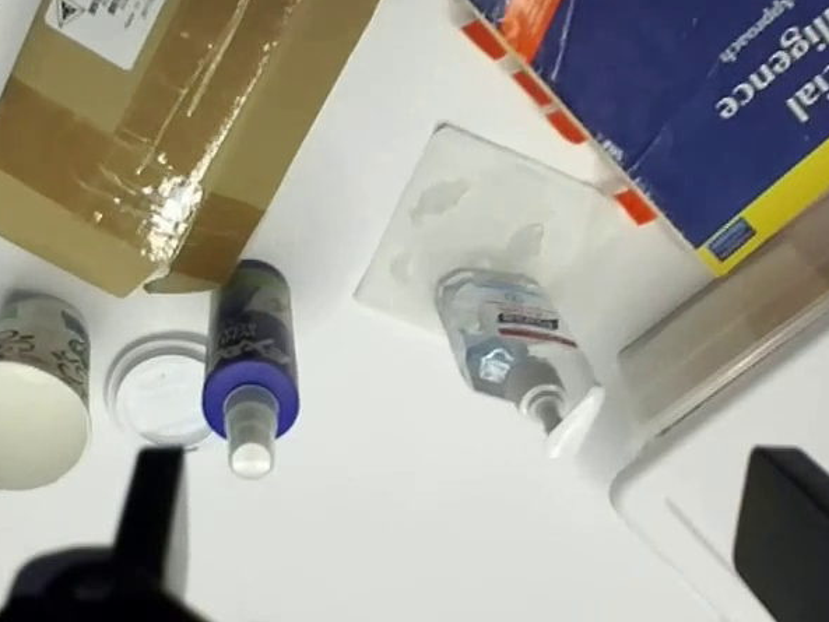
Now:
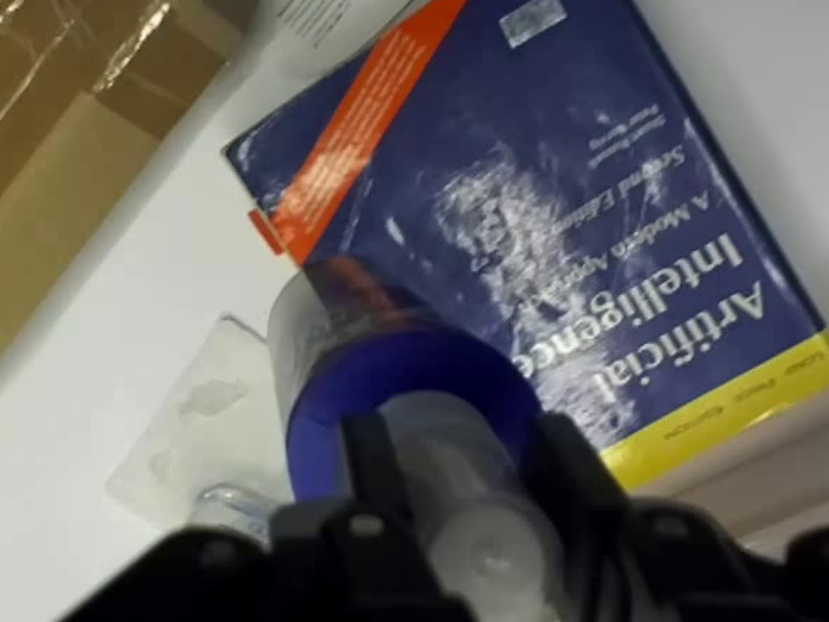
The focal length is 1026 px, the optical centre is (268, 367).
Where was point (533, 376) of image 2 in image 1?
[736, 114]
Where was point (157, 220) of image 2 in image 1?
[369, 52]
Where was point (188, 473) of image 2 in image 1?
[425, 267]
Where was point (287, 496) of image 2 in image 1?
[512, 268]
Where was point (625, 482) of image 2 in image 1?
[818, 184]
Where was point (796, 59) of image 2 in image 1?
out of view
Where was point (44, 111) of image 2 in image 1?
out of view
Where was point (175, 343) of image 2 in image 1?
[398, 158]
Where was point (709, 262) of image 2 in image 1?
out of view
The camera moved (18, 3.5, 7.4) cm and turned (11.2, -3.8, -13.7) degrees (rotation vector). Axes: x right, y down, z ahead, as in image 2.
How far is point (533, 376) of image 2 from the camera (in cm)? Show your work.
Match in image 1: (736, 114)
Lens distortion: small
With the camera's turn undone = (736, 114) rotated by (-11.2, 3.8, 13.7) degrees = (835, 439)
Disparity in x = 835 - 533 = 302 px
Pixels from centre = 835 - 268 = 567 px
Depth = (focal length * move right - pixels from centre * move ahead) / disparity = (1026 * 18 - 567 * 7.4) / 302 = (18468 - 4195.8) / 302 = 14272.2 / 302 = 47.3 cm
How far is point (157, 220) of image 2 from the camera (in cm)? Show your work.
Match in image 1: (369, 52)
Lens distortion: small
With the camera's turn undone = (369, 52) rotated by (-11.2, 3.8, 13.7) degrees = (479, 297)
Disparity in x = 479 - 157 = 322 px
Pixels from centre = 479 - 268 = 211 px
Depth = (focal length * move right - pixels from centre * move ahead) / disparity = (1026 * 18 - 211 * 7.4) / 322 = (18468 - 1561.4) / 322 = 16906.6 / 322 = 52.5 cm
